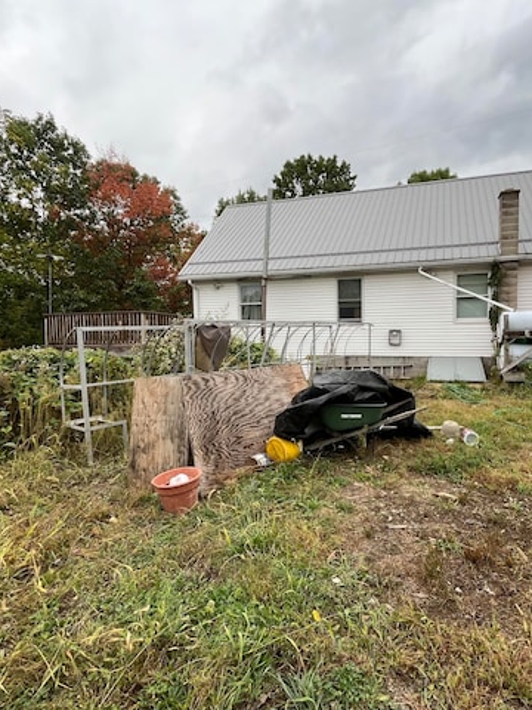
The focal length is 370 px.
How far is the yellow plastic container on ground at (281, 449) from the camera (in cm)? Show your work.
Edge pixels: (265, 450), (302, 450)
Actual size ≈ 36.4 cm
Size in pixels = 302 - 265 = 37 px
Distance from the camera = focal length * actual size / size in pixels = 370 * 36.4 / 37 = 364.0 cm
